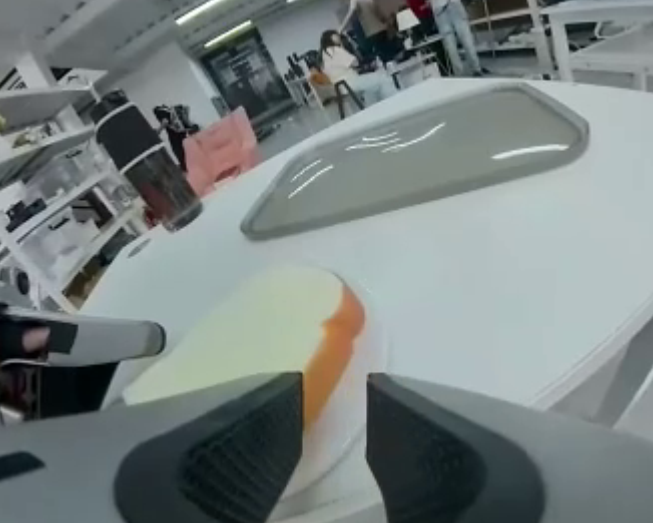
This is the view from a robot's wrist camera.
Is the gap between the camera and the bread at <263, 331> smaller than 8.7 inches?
Yes.
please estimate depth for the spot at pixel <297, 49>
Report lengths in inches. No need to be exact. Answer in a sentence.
Looking through the camera, the spot at pixel <297, 49> is about 185 inches away.
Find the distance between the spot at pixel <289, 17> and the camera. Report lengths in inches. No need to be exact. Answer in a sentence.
From the viewpoint of this photo, the spot at pixel <289, 17> is 174 inches away.
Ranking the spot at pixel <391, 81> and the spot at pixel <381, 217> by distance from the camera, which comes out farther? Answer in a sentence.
Of the two, the spot at pixel <391, 81> and the spot at pixel <381, 217>, the farther is the spot at pixel <391, 81>.
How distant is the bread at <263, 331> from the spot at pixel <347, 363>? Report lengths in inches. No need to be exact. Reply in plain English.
Straight-line distance, the spot at pixel <347, 363> to the bread at <263, 331>: 2 inches.
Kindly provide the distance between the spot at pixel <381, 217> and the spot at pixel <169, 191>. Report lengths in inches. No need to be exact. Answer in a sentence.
Between the spot at pixel <381, 217> and the spot at pixel <169, 191>, the distance is 15 inches.
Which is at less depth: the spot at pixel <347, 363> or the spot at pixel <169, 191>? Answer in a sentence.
Of the spot at pixel <169, 191> and the spot at pixel <347, 363>, the one nearer the lens is the spot at pixel <347, 363>.
